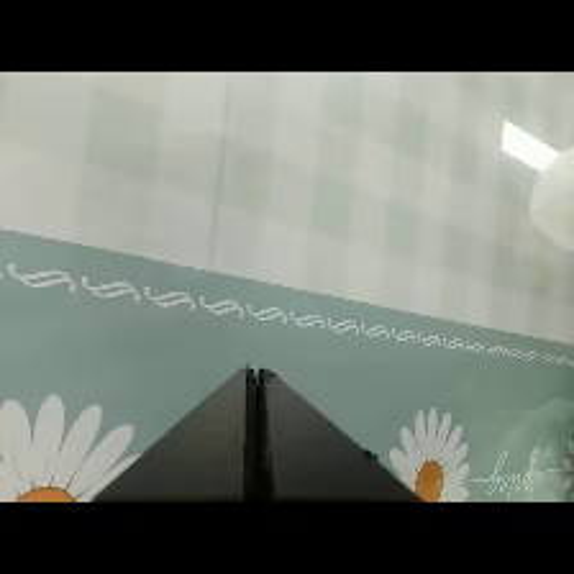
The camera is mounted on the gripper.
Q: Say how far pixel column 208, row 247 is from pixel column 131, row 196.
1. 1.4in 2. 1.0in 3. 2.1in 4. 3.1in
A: 3. 2.1in
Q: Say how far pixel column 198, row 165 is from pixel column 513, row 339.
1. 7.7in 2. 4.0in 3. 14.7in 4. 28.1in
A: 3. 14.7in
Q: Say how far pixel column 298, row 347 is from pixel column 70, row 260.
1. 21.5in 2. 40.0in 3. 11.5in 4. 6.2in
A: 4. 6.2in
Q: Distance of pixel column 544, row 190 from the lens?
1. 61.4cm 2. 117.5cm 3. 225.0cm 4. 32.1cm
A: 1. 61.4cm
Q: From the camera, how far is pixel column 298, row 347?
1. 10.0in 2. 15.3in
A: 2. 15.3in
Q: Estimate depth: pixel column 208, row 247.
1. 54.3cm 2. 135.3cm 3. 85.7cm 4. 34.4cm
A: 4. 34.4cm
